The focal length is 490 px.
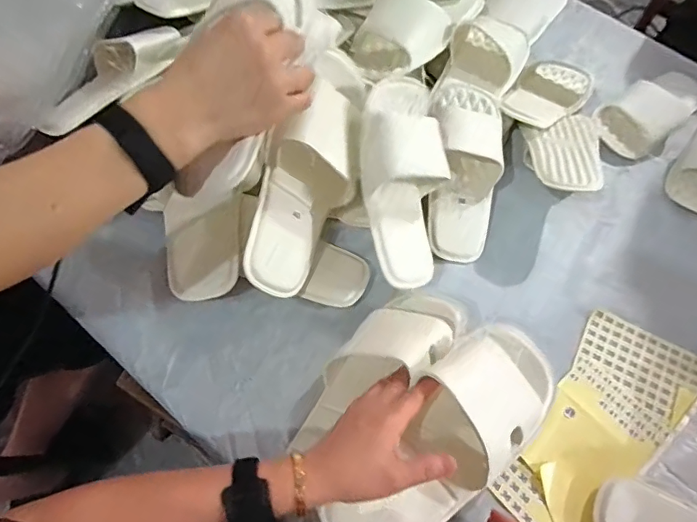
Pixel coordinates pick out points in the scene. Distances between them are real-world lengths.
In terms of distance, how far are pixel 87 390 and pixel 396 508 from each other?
0.690m

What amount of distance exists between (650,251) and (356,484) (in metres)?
0.540

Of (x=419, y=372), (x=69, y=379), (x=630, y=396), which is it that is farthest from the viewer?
(x=69, y=379)

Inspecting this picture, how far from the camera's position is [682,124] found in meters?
0.788

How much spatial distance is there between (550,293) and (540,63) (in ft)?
1.317

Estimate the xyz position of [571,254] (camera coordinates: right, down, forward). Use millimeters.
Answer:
(289, -2, 672)

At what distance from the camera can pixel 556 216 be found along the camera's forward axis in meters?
0.699

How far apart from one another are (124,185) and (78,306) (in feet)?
0.902

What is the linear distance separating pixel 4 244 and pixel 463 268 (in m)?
0.492

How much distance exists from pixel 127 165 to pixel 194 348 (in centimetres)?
24.9

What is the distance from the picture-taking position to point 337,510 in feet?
1.322

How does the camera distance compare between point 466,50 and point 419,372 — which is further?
point 466,50

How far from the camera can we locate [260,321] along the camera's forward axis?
571 mm

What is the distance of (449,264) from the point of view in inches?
25.12

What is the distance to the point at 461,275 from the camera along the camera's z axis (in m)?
0.632

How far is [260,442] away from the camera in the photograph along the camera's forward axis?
1.618 ft

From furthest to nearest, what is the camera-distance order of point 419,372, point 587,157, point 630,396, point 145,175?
point 587,157 → point 630,396 → point 419,372 → point 145,175

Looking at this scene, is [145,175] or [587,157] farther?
[587,157]

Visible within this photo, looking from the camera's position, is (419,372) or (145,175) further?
(419,372)

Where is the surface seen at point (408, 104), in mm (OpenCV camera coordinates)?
(66, -173, 600)

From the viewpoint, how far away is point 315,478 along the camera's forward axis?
37.0 cm

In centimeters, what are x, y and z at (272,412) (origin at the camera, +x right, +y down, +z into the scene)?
(-8.4, 16.8, 51.2)

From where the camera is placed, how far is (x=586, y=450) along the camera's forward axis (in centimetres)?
52.3
